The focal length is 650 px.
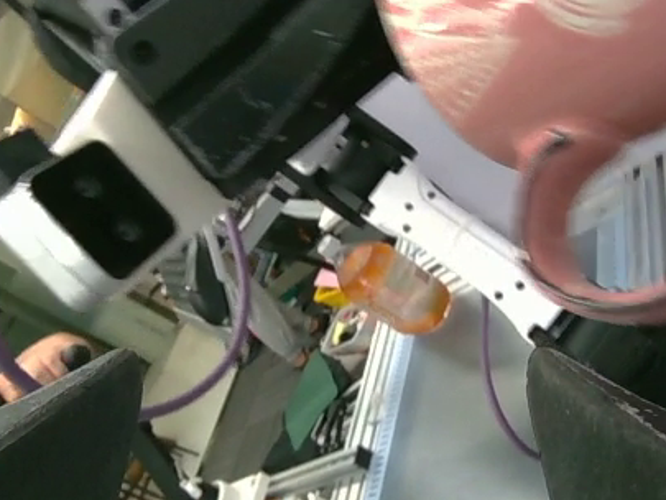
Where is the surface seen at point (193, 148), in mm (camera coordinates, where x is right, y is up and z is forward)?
(-43, 31, 201)

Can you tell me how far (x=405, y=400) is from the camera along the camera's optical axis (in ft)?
2.981

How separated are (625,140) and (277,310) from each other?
8.903 feet

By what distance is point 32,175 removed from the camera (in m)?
0.192

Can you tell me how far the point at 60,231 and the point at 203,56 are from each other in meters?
0.066

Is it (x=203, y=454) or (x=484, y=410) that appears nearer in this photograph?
(x=484, y=410)

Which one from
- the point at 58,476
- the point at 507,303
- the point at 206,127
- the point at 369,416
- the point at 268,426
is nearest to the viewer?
the point at 58,476

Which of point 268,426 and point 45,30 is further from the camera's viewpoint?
point 268,426

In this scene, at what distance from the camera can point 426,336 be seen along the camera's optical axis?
958 millimetres

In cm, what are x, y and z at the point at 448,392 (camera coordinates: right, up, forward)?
(15.0, -18.6, 83.2)

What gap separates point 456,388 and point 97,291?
2.259ft

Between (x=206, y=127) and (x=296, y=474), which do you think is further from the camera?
(x=296, y=474)

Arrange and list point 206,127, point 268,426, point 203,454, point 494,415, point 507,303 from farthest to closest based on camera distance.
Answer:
point 203,454
point 268,426
point 494,415
point 507,303
point 206,127

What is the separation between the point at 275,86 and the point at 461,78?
7.1 centimetres

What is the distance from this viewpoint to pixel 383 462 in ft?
2.790

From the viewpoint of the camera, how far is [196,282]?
0.692 m

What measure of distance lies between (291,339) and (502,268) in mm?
2336

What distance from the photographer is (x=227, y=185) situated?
210 mm

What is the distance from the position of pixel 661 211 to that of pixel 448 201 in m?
0.284

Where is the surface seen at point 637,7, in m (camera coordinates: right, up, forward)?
(0.051, 0.041, 0.107)

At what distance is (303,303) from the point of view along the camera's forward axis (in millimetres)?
3246

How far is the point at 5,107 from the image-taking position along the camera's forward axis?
3905 millimetres

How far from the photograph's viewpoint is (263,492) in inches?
40.38
